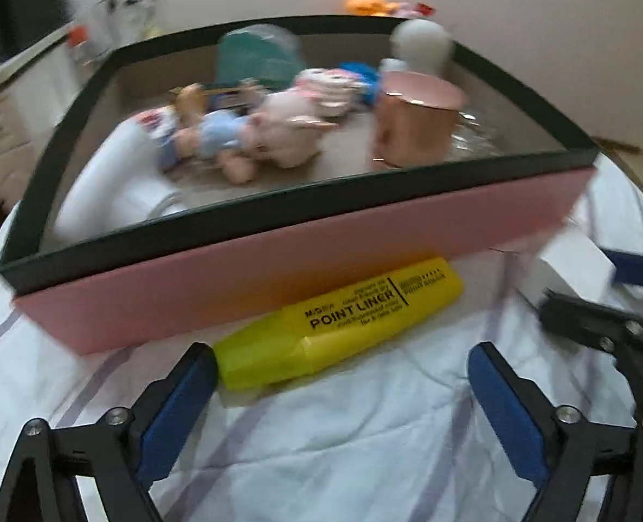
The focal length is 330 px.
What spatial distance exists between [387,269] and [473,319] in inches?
1.75

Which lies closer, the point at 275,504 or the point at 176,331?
the point at 275,504

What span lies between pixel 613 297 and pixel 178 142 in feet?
0.84

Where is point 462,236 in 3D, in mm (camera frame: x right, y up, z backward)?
(60, 10, -133)

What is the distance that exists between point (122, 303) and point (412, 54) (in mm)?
240

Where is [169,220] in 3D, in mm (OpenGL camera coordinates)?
(-41, 11, -83)

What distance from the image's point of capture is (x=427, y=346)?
124mm

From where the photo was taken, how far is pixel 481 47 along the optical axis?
1.19 metres

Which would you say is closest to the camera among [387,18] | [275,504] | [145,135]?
[275,504]

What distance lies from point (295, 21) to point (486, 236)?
0.778 feet

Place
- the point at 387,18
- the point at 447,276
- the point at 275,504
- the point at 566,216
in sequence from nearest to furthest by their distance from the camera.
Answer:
the point at 275,504, the point at 447,276, the point at 566,216, the point at 387,18

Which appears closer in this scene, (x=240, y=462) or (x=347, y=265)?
(x=240, y=462)

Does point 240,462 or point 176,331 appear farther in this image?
point 176,331

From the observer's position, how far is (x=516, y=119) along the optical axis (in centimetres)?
18.3

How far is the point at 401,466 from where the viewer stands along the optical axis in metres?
0.10

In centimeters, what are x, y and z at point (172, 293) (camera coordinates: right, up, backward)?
(-4.8, -1.1, -10.0)

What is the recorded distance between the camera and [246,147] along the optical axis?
157 mm

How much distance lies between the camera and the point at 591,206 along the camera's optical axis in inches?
7.09

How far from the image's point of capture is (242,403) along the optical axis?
0.351ft

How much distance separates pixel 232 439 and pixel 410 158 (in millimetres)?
148

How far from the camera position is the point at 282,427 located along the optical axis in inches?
4.05

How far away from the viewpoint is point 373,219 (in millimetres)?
105

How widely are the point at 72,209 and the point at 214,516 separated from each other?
0.12 meters
